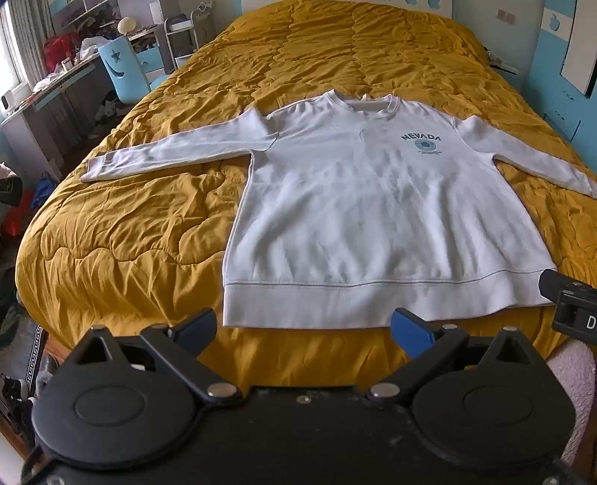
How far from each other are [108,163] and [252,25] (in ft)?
4.06

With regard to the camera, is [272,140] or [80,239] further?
[272,140]

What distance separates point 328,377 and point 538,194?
520mm

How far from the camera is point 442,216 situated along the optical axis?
358 mm

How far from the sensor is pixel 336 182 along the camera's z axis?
16.96 inches

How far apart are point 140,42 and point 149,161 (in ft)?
5.49

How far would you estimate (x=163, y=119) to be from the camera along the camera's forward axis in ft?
2.07

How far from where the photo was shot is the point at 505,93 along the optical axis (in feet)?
2.50

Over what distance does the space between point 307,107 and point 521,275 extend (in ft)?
1.87

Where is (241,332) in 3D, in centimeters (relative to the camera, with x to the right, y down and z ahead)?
(-6.5, 9.8, 28.3)

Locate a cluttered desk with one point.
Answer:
[56,78]

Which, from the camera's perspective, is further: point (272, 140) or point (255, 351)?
point (272, 140)

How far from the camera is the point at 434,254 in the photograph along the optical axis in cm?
31.2

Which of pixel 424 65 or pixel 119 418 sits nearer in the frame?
pixel 119 418

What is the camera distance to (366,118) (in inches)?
23.03

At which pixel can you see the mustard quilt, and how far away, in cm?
[141, 231], 35.4 cm

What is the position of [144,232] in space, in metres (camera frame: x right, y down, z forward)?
(-0.226, -0.013, 0.354)

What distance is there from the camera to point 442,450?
37mm

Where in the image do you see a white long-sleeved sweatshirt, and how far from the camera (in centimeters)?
(358, 208), 37.4 centimeters

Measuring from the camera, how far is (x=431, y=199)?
0.39 metres
